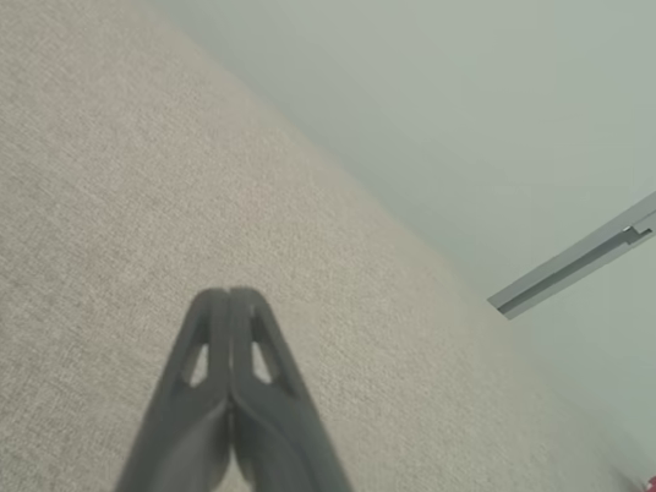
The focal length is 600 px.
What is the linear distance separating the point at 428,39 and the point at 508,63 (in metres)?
0.09

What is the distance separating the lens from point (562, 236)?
84.5 centimetres

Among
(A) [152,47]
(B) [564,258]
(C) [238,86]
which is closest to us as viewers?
(A) [152,47]

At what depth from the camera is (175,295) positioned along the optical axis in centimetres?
24.9

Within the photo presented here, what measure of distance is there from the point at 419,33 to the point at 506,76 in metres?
0.11

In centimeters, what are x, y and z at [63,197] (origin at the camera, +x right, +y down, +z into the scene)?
(-10.7, -1.9, 23.1)

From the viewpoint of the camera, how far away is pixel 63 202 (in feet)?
0.76

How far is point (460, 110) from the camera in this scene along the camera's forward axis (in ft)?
2.41

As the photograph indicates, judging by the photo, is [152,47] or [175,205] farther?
[152,47]

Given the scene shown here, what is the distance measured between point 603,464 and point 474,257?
38.2 cm

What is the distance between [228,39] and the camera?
677mm

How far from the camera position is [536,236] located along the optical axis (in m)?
0.85

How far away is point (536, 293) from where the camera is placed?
900 millimetres

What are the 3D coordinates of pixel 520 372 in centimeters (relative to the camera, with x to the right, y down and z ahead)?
(14.9, 10.0, 50.8)

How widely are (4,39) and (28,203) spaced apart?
0.10 meters

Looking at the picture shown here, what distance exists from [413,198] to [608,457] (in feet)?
1.24

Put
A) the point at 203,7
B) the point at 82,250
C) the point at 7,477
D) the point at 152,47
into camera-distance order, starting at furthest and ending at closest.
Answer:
the point at 203,7 → the point at 152,47 → the point at 82,250 → the point at 7,477

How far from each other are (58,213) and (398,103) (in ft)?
1.84

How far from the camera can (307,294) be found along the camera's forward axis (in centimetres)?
32.4

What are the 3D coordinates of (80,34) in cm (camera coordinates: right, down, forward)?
(-13.8, -11.8, 31.8)

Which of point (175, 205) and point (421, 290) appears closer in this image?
point (175, 205)

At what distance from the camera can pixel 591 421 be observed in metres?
0.57

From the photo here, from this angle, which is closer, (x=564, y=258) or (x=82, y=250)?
(x=82, y=250)
